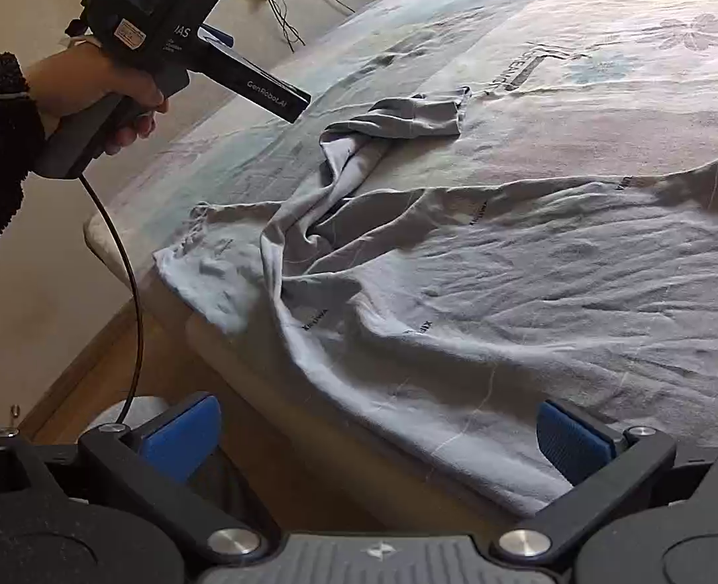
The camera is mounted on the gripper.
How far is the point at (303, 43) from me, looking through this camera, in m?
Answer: 1.950
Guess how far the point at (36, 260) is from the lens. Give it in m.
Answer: 1.512
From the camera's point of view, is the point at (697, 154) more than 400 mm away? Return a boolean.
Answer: false
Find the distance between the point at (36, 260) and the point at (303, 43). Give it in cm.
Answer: 140.8
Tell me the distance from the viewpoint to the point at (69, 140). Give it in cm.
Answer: 28.0
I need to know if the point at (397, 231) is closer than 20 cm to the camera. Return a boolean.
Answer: false
